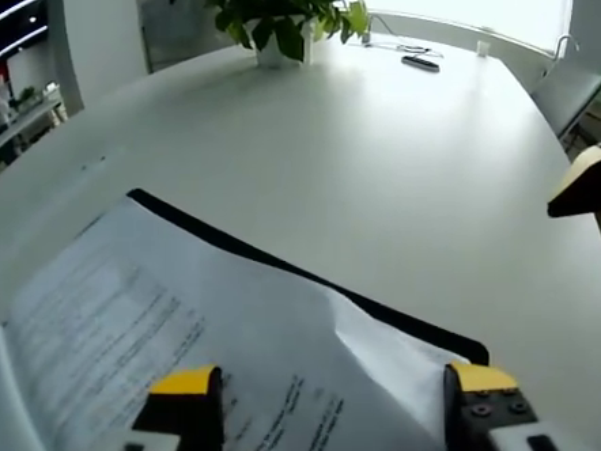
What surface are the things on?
A smooth white table
I'd like the distance from the camera to the spot seen at column 290, row 363. Answer in meters. Just the number.
0.118
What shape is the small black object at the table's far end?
It is long and narrow with rounded ends.
Which object lies further away from the lens, pixel column 363, row 74 or pixel column 428, row 8?
pixel column 428, row 8
what is distance of pixel column 305, row 376 to the camera
Answer in meters. Just the number.
0.113
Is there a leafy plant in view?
Yes, there is a green leafy plant in a pale pot at the top.
